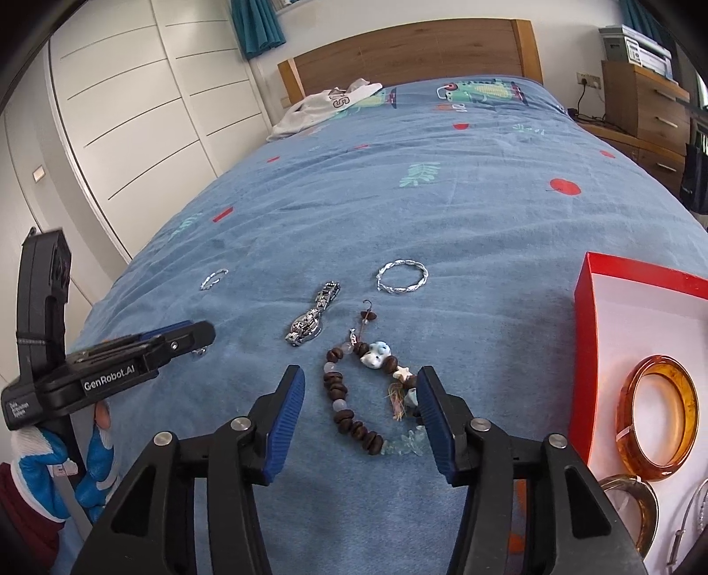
What distance separates pixel (403, 300) from the camera?
(A) 18.7 cm
(B) 69.9 cm
(C) 45.0 cm
(D) 29.0 cm
Answer:
(A) 18.7 cm
Which one's further back, the white garment @ (328, 108) or the silver watch @ (311, 320)?
(A) the silver watch
(B) the white garment
Answer:
(B) the white garment
What's nearer the camera in this picture, pixel (221, 434) or pixel (364, 221)?
(A) pixel (364, 221)
(B) pixel (221, 434)
Answer:
(B) pixel (221, 434)
Pixel (224, 94) — depth?
(A) 367.3 cm
(B) 117.3 cm
(C) 650.1 cm
(D) 207.6 cm
Answer:
(B) 117.3 cm
